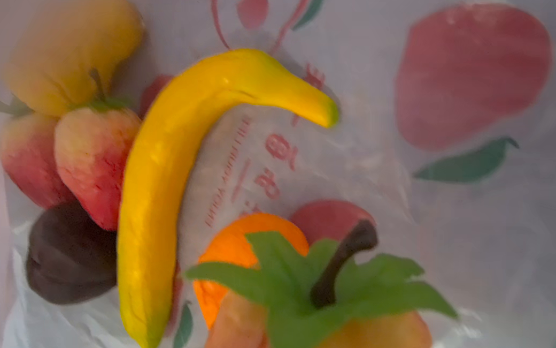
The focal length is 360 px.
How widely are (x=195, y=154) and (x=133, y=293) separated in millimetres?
86

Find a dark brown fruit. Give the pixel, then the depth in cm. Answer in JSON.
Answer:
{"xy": [65, 258], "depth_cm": 22.2}

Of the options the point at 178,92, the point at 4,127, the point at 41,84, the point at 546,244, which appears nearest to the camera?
the point at 546,244

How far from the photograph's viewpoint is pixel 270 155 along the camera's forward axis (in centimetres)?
19.0

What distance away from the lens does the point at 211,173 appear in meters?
0.214

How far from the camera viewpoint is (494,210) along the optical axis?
134 millimetres

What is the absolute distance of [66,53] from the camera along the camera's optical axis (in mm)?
219

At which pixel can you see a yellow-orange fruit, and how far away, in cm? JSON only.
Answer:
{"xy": [70, 47], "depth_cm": 21.9}

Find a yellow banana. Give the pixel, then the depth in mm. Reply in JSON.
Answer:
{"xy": [164, 185], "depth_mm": 207}

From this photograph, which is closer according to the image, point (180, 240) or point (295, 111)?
point (295, 111)

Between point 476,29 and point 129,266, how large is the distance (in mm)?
209

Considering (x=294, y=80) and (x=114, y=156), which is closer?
(x=294, y=80)

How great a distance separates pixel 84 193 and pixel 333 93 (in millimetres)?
152

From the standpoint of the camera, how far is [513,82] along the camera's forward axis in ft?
0.424

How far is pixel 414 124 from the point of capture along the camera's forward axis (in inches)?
5.85

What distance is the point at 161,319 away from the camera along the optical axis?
22.6 cm

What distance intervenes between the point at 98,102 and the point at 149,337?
0.137m

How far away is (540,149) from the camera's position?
126 mm

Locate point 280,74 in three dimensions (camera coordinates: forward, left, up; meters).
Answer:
(0.171, -0.002, 0.043)

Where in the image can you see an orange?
[226,252]

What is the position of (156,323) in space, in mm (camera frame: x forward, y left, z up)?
(224, 74, -86)
